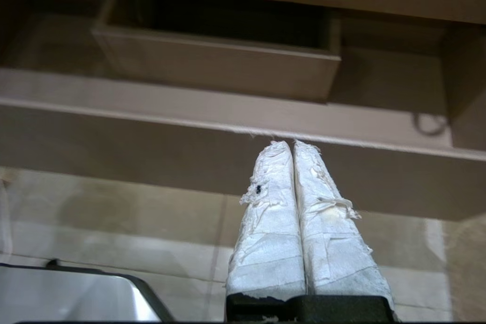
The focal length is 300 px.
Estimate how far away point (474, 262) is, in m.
0.644
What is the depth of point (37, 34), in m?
0.643
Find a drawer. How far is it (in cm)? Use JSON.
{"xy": [247, 47], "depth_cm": 51.0}
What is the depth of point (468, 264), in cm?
66.2
